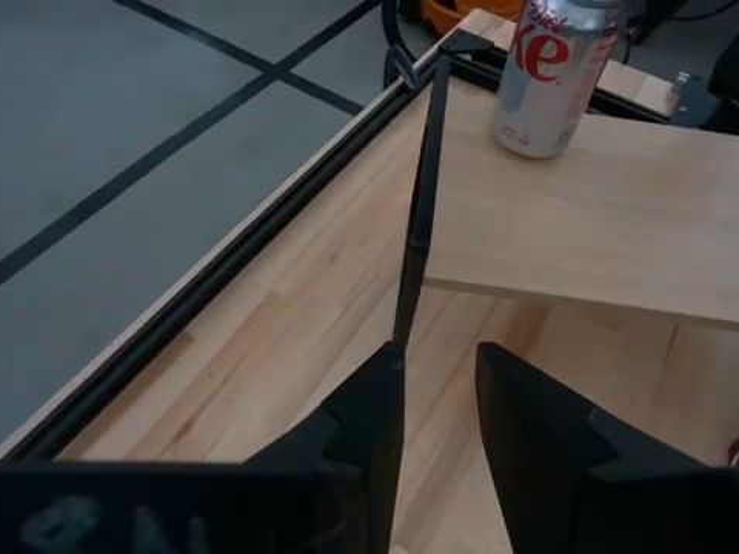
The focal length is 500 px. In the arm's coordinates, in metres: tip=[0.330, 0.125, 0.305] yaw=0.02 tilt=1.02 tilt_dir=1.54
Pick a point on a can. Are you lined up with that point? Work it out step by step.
Can: pixel (565, 39)
Where the gripper would land if it went straight down: below the picture
Error right in the picture ≈ 0.092 m
Error up in the picture ≈ 0.246 m
Picture right, in the arm's axes = (cos(yaw), sin(yaw)) = (cos(0.02), sin(0.02)) = (1.000, 0.020)
Picture up, in the arm's axes = (-sin(yaw), cos(yaw)) = (-0.020, 1.000)
Move = error right * picture right + error up * picture up = 0.092 * (1.000, 0.020) + 0.246 * (-0.020, 1.000) = (0.087, 0.248) m
Goal = tip + move = (0.330, 0.125) + (0.087, 0.248) = (0.417, 0.373) m
Length of the move = sqrt(0.087^2 + 0.248^2) = 0.263 m
Lined up (within 0.02 m)? 0.263 >= 0.02, so no
